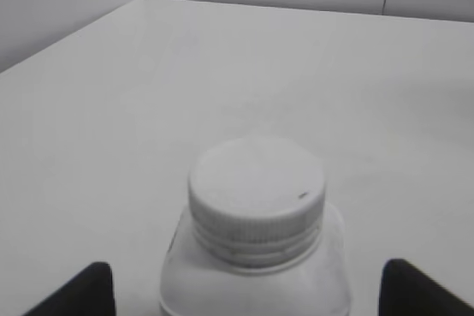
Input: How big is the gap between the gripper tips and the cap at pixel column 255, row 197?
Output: 2.9 cm from the fingertips.
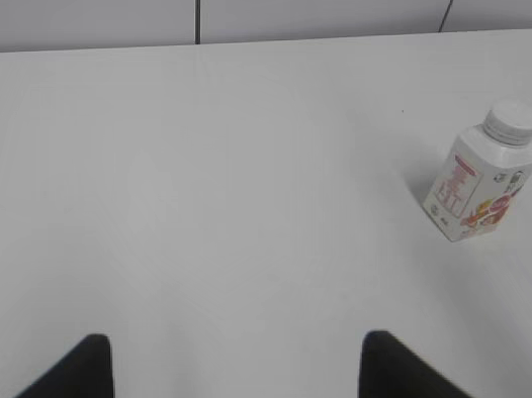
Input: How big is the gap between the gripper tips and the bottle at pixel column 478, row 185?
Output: 38.7 cm from the fingertips.
